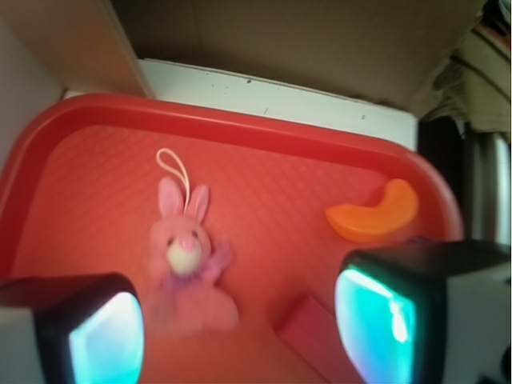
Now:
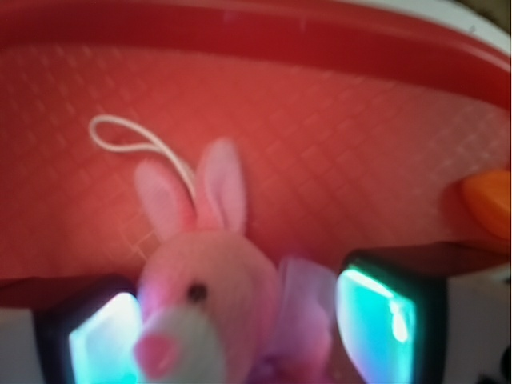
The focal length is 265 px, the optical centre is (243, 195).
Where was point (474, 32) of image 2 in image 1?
[362, 117]
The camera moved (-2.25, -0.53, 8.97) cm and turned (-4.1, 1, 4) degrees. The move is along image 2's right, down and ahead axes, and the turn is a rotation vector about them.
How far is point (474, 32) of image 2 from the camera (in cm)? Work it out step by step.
Match in image 1: (362, 117)
Lens distortion: too large to triangulate
Depth ≈ 10.3 cm
